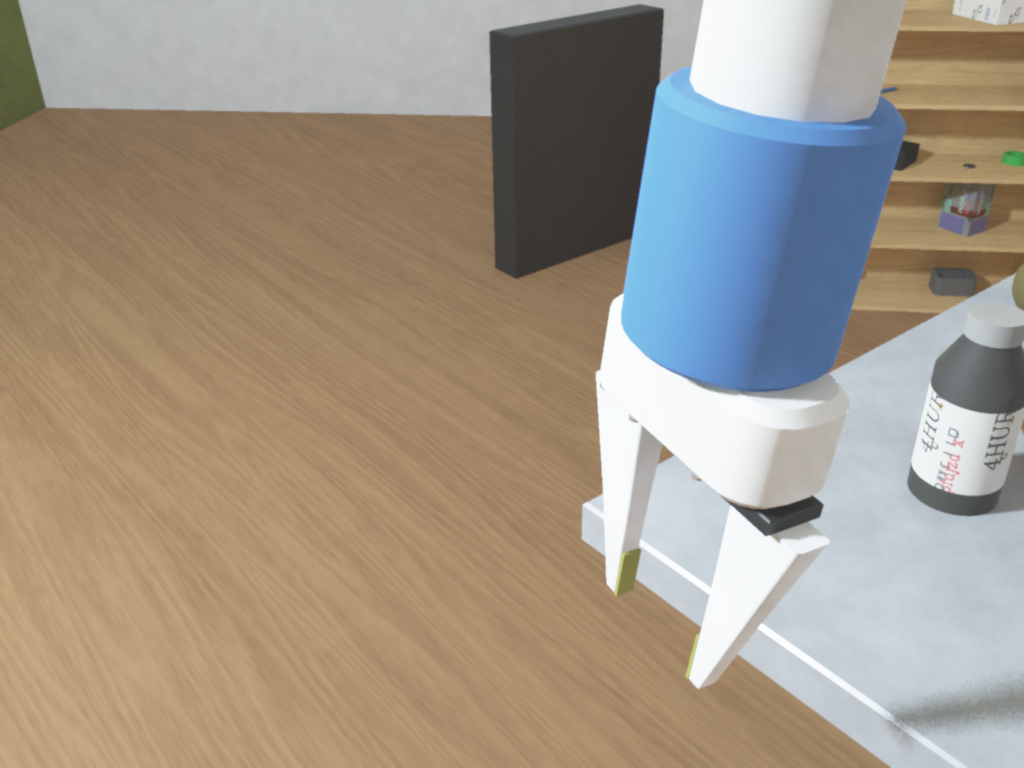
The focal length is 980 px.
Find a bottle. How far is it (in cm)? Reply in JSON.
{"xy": [972, 414], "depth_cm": 53.5}
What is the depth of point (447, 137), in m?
3.38
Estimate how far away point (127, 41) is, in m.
3.62
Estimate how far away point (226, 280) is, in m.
2.40
